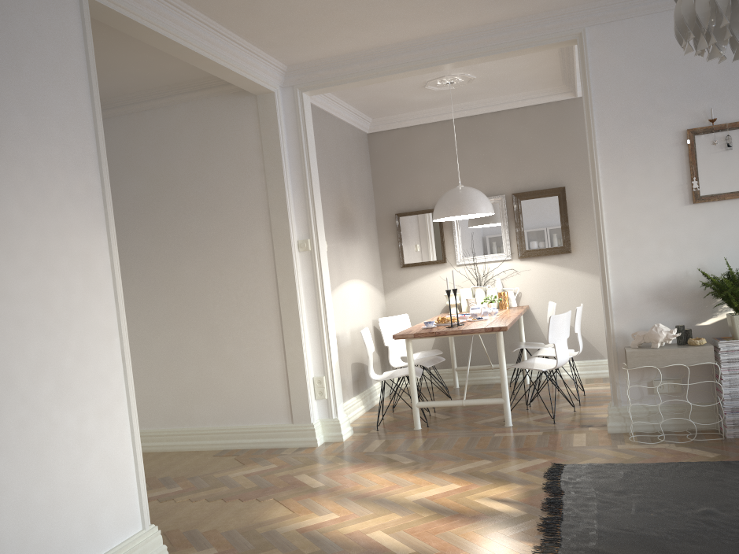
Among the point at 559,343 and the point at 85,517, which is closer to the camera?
the point at 85,517

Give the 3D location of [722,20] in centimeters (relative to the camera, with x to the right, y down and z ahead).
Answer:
(97, -71, 195)

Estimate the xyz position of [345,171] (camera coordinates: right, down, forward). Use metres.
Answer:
(-0.22, -0.98, 6.49)

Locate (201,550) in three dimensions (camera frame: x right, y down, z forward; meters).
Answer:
(-0.80, 1.30, 3.28)

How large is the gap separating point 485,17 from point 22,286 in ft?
10.8

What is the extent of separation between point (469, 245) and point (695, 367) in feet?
9.49

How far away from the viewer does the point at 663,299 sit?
4.52 metres

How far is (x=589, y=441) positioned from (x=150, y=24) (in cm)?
356

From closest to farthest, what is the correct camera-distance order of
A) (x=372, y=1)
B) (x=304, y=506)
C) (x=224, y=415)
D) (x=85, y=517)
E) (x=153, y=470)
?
(x=85, y=517) → (x=304, y=506) → (x=372, y=1) → (x=153, y=470) → (x=224, y=415)

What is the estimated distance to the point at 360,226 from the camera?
6.75 m

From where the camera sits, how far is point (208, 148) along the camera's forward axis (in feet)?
17.4

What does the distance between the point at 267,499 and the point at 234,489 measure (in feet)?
1.20

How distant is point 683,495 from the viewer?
10.9 feet

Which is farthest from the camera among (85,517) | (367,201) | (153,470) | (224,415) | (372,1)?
(367,201)

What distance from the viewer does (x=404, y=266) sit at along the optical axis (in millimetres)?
7181

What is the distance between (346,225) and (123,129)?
6.70 ft

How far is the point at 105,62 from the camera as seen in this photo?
15.1ft

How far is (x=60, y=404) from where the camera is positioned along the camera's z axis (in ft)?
9.05

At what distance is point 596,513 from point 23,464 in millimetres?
2440

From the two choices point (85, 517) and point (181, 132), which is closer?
point (85, 517)

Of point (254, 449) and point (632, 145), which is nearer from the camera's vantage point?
point (632, 145)

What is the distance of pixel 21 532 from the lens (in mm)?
2505

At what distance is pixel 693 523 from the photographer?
2.98 m
